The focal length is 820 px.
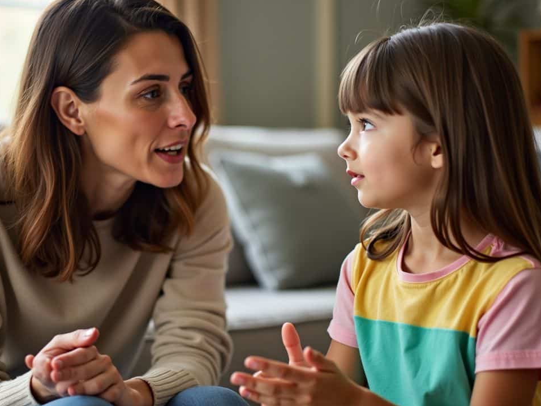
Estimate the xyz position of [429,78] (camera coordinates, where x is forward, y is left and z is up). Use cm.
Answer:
(117, -23, 18)

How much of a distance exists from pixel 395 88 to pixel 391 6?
4.47 m

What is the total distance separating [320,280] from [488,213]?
1536 millimetres

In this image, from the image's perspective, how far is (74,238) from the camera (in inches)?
59.5

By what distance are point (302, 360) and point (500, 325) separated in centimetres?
27

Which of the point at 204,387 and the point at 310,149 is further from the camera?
the point at 310,149

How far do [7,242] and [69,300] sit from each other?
0.57 feet

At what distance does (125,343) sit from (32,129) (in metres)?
0.47

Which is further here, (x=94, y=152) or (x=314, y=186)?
(x=314, y=186)

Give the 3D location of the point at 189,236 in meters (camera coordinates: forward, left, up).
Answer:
(1.67, 0.16, -0.07)

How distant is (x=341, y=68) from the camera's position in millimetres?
5141

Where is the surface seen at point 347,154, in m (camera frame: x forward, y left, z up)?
(1.24, -0.12, 0.07)

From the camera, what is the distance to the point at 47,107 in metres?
1.50

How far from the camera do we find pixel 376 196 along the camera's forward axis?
48.2 inches

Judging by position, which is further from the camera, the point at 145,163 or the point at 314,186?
the point at 314,186

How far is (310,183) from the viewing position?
111 inches

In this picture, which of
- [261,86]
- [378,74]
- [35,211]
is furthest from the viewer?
[261,86]

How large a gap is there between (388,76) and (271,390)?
0.49 meters

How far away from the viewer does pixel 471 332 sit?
44.8 inches

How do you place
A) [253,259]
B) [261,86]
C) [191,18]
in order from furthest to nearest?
[261,86] > [191,18] > [253,259]

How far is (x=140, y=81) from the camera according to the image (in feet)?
4.88

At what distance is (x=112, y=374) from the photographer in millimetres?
1267

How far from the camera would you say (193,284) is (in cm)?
166
